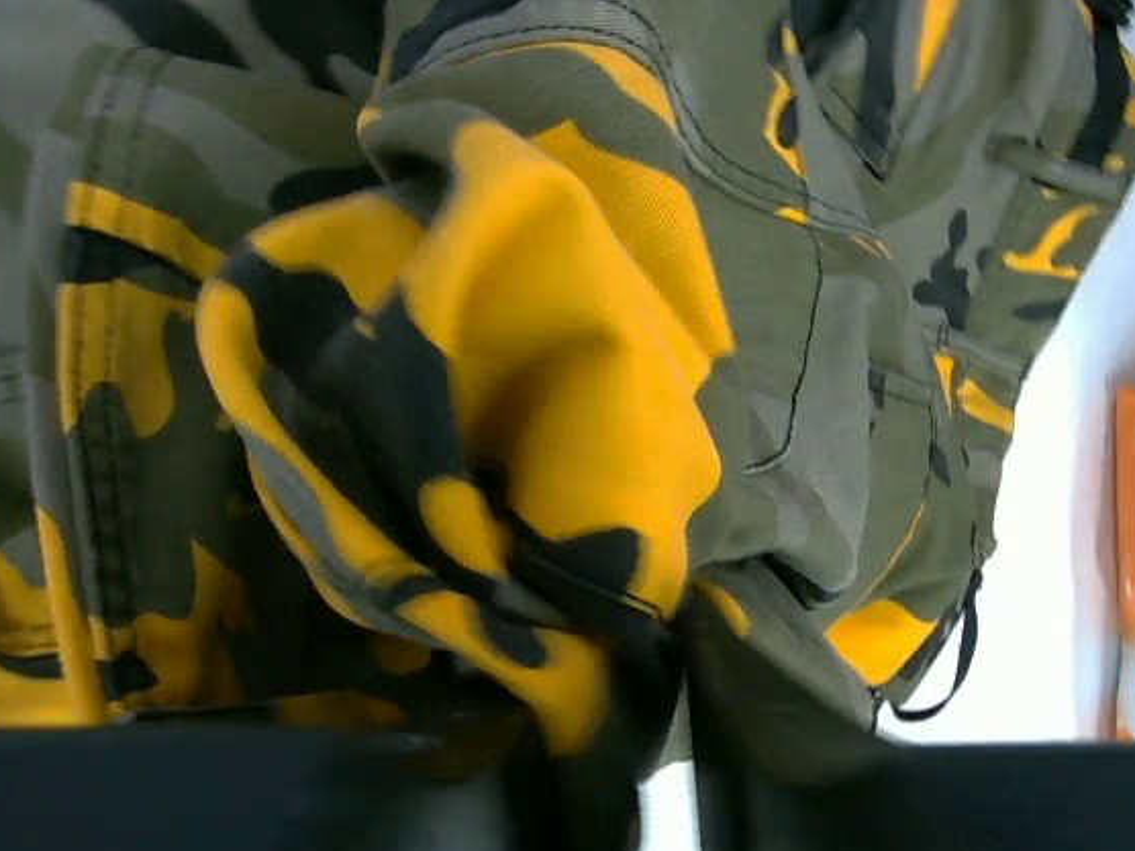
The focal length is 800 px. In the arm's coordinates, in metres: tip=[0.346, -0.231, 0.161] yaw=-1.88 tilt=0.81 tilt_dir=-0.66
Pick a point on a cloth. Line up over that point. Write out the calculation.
Cloth: pixel (525, 388)
Where the gripper would land: (629, 591)
Gap right in the image ≈ -0.025 m
Gap up in the image ≈ 0.037 m
Image right, in the arm's axes = (cos(yaw), sin(yaw)) = (cos(-1.88), sin(-1.88)) = (-0.304, -0.953)
Image up, in the arm's axes = (-sin(yaw), cos(yaw)) = (0.953, -0.304)
Move = gap right · image right + gap up · image up = -0.025 · (-0.304, -0.953) + 0.037 · (0.953, -0.304) = (0.043, 0.013) m
New position = tip + move = (0.346, -0.231) + (0.043, 0.013) = (0.389, -0.218) m
Distance to move = √(0.043² + 0.013²) = 0.045 m
Lined up before the move (within 0.02 m)? 0.045 ≥ 0.02, so no
